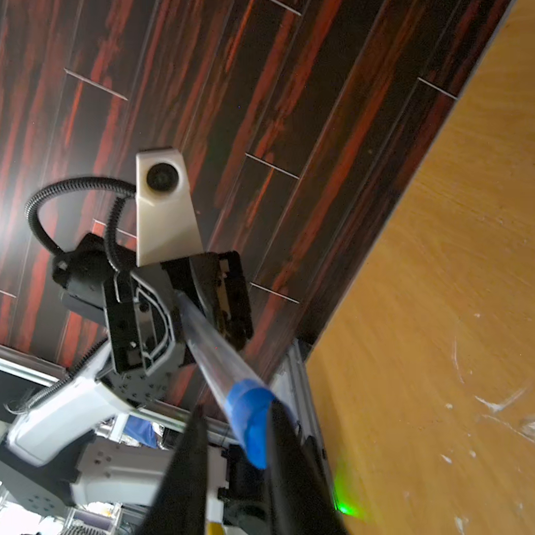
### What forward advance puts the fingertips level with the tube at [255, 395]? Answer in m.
Depth-wise, along the approach, the tube at [255, 395] lies in front of the fingers by 0.005 metres.

